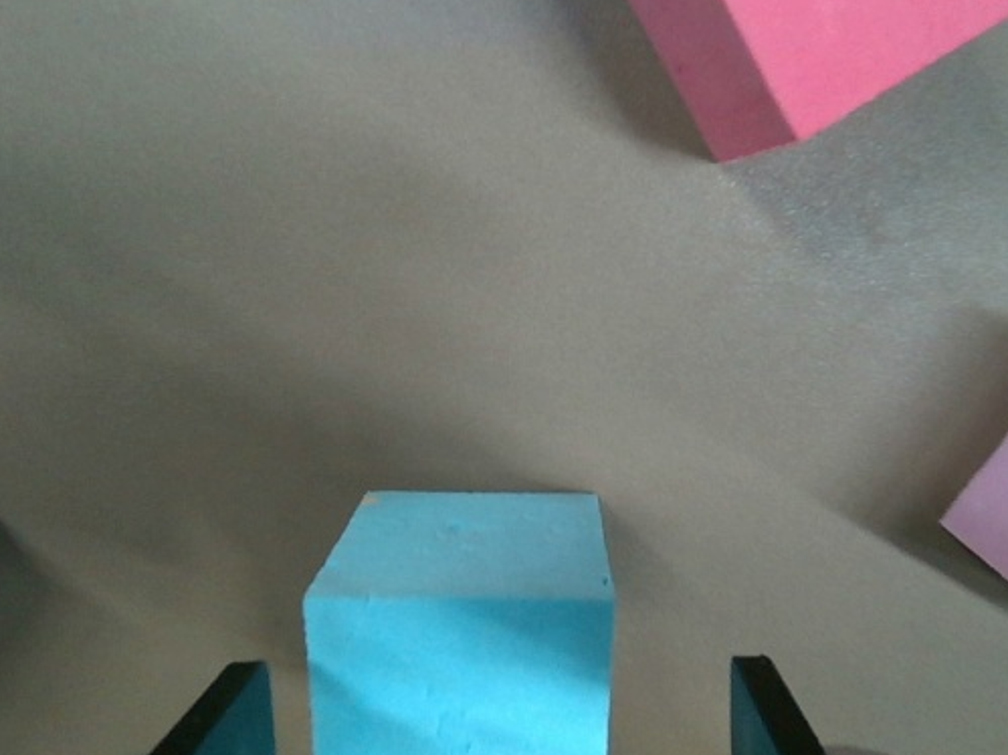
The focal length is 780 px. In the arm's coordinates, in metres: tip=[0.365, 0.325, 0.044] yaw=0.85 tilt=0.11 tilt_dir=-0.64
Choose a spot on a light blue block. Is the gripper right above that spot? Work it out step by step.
Light blue block: at (457, 608)
Going straight down, the gripper lands at: (502, 669)
Error right in the picture ≈ -0.008 m
Error up in the picture ≈ 0.018 m
Picture right, in the arm's axes = (cos(yaw), sin(yaw)) = (cos(0.85), sin(0.85)) = (0.660, 0.751)
Picture up, in the arm's axes = (-sin(yaw), cos(yaw)) = (-0.751, 0.660)
Move = error right × picture right + error up × picture up = -0.008 × (0.660, 0.751) + 0.018 × (-0.751, 0.660) = (-0.019, 0.006) m
New position = tip + move = (0.365, 0.325) + (-0.019, 0.006) = (0.346, 0.331) m
Length of the move = √((-0.019)² + 0.006²) = 0.01992 m
Lined up (within 0.02 m)? 0.01992 < 0.02, so yes
